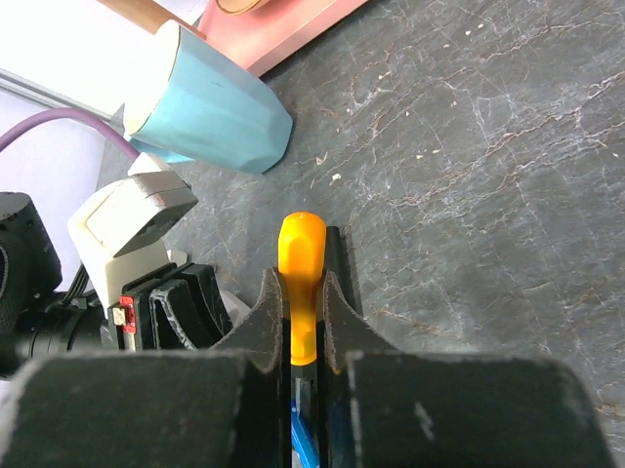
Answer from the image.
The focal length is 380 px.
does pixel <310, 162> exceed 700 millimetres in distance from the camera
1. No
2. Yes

1.

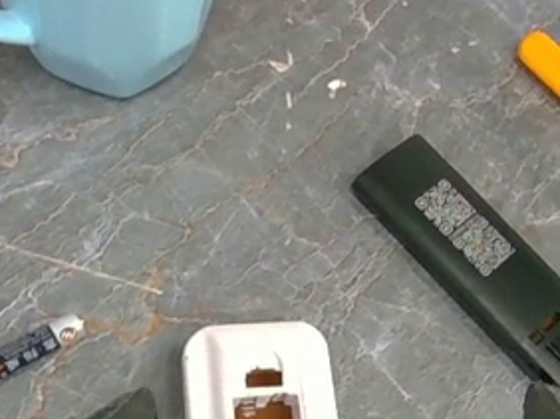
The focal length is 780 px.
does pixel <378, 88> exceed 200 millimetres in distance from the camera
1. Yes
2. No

1.

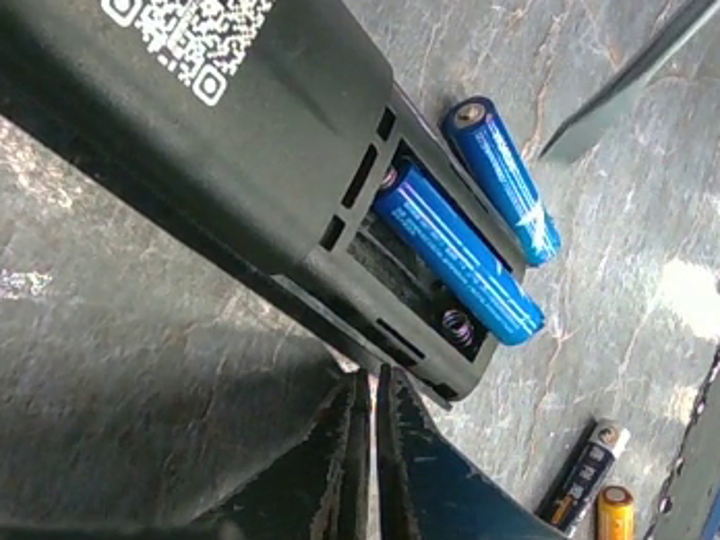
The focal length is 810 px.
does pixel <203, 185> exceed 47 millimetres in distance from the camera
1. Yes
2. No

1.

